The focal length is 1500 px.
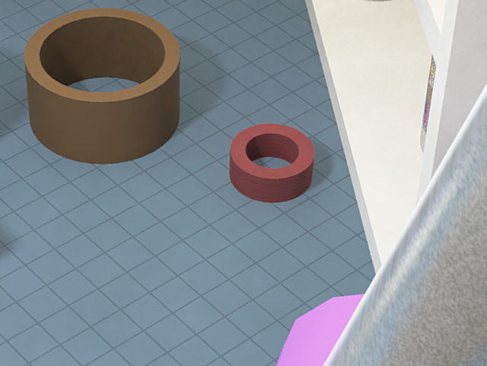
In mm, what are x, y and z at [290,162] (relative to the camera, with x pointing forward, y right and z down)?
(908, 28, -12)

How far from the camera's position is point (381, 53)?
966mm

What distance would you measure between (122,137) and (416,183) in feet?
0.577

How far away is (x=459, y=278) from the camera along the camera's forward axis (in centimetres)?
44.3

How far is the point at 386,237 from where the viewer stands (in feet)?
2.752

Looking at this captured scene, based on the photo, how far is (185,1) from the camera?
1.032 metres

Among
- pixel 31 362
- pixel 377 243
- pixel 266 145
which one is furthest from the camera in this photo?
pixel 266 145

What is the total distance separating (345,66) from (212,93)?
8.7cm

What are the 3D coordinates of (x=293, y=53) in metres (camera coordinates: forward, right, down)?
(0.991, 0.033, -0.085)

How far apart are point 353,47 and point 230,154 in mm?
136

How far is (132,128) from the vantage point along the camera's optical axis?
0.890 m

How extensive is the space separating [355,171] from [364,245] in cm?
5.1

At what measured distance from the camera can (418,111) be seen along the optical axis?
923 millimetres

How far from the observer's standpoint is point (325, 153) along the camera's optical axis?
36.09 inches

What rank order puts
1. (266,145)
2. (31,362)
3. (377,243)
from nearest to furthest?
(31,362) → (377,243) → (266,145)

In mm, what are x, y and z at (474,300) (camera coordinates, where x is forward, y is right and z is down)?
(442, 68, 34)

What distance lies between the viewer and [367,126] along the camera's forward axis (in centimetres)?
91.1

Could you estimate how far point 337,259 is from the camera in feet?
2.784

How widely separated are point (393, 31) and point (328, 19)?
4.4 centimetres

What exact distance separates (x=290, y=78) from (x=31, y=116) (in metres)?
0.172

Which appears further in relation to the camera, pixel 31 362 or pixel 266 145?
pixel 266 145

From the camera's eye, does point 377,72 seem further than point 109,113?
Yes

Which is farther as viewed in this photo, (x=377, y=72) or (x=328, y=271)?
(x=377, y=72)
